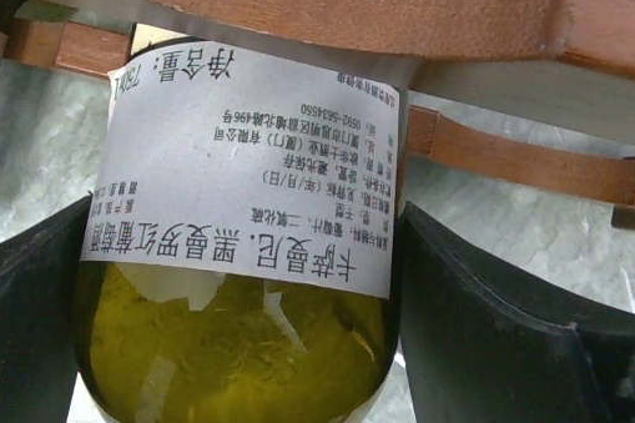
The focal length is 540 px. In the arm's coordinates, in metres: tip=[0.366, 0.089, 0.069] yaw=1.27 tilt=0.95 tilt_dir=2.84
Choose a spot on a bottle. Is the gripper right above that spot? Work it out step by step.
Bottle: pixel (236, 296)
Where the gripper would land: (246, 209)
Offset right in the image: about 0.000 m
Offset up in the image: about -0.013 m
Image right, in the arm's axes = (cos(yaw), sin(yaw)) = (cos(1.27), sin(1.27)) = (0.296, 0.955)
Image up, in the arm's axes = (-sin(yaw), cos(yaw)) = (-0.955, 0.296)
Move = offset right * image right + offset up * image up = 0.000 * (0.296, 0.955) + (-0.013) * (-0.955, 0.296) = (0.012, -0.004) m
Goal = tip + move = (0.366, 0.089) + (0.012, -0.004) = (0.378, 0.085) m
Distance to move = sqrt(0.012^2 + (-0.004)^2) = 0.013 m
Lined up (within 0.02 m)? 0.013 < 0.02, so yes
